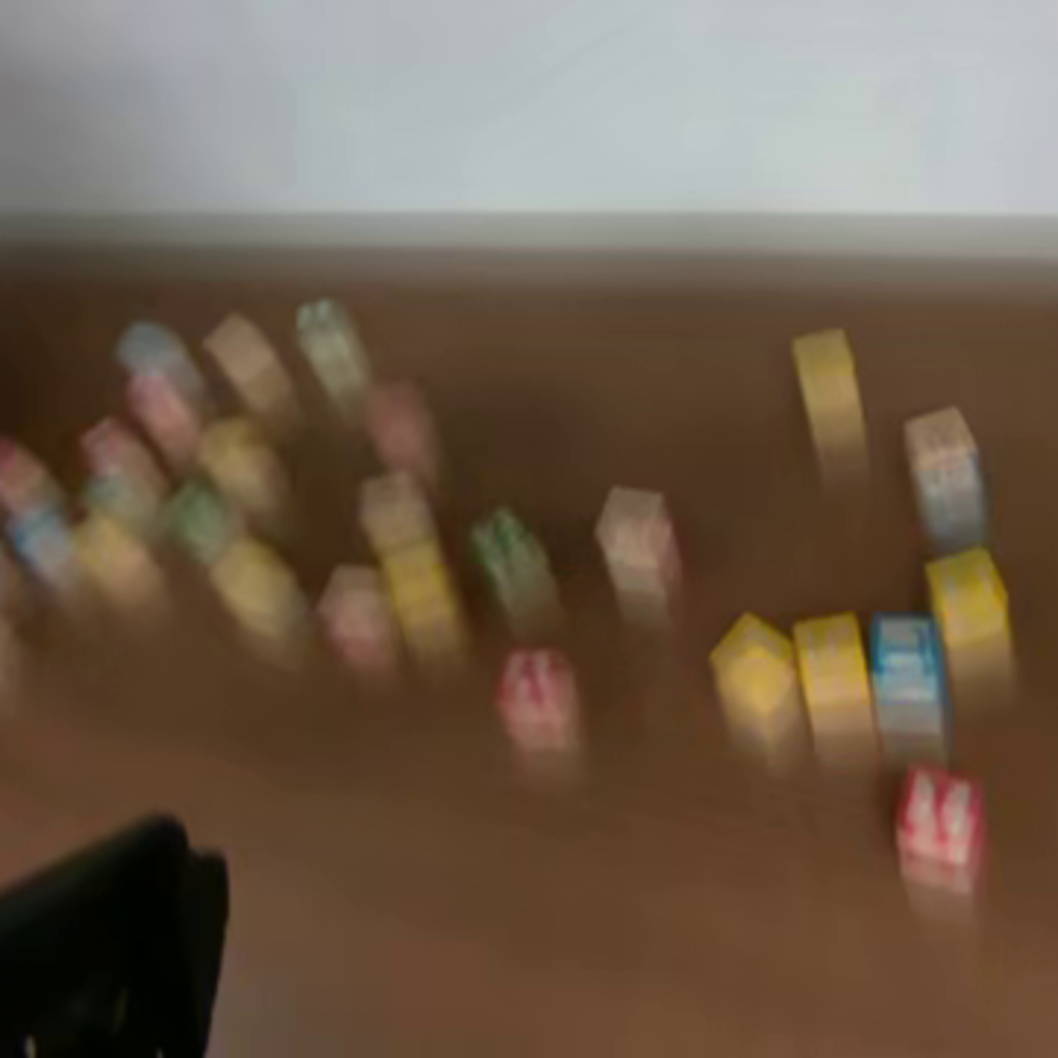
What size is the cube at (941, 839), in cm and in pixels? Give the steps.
Physical span ≈ 5.0 cm
Opposite edges: (941, 771), (941, 889)
Apparent span = 889 - 771 = 118 px
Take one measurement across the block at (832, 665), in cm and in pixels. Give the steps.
Physical span ≈ 5.7 cm
Opposite edges: (823, 617), (845, 733)
Apparent span = √((845 - 823)² + (733 - 617)²) = 118 px
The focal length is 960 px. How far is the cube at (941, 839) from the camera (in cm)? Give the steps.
Depth = focal length · physical span / apparent span = 960 · 5.0 / 118 = 40.7 cm
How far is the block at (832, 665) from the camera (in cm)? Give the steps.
Depth = focal length · physical span / apparent span = 960 · 5.7 / 118 = 46.4 cm
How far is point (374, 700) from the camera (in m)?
0.53
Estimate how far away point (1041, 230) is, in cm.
60.1
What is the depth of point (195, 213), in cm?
81.4
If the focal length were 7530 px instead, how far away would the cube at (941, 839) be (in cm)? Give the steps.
Depth = focal length · physical span / apparent span = 7530 · 5.0 / 118 = 319.1 cm
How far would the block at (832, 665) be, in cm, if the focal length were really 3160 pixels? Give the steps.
Depth = focal length · physical span / apparent span = 3160 · 5.7 / 118 = 152.6 cm
